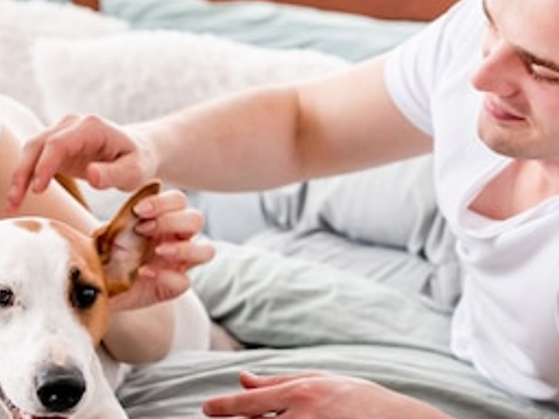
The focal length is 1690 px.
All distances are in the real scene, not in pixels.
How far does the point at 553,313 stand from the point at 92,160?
1.66 ft

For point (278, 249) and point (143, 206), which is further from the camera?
point (278, 249)

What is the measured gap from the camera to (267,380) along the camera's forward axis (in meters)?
1.72

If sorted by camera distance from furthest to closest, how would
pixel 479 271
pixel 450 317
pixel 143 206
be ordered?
pixel 450 317, pixel 479 271, pixel 143 206

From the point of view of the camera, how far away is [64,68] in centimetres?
279

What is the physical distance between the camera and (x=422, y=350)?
2.13 metres

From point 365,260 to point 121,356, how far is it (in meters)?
0.74

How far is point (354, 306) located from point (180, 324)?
11.0 inches

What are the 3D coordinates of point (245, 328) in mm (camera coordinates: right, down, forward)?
(-44, 153, 2178)

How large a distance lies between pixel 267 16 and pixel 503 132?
154cm

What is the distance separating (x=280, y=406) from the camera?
1682mm

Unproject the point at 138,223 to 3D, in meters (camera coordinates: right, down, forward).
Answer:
(-0.13, 0.01, 1.60)

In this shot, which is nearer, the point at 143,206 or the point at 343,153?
the point at 143,206

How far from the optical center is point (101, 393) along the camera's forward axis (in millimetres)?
1622

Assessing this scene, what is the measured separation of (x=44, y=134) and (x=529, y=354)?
584mm

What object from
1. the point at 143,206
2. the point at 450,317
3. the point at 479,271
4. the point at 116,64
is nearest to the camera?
the point at 143,206

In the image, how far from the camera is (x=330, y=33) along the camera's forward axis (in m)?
3.05

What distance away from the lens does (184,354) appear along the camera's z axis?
199 cm

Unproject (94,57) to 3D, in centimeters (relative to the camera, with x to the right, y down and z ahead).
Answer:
(-31, -25, 279)

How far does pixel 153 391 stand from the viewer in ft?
6.03

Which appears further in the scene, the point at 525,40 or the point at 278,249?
the point at 278,249

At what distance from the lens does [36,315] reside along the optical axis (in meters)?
1.46

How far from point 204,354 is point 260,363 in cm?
8
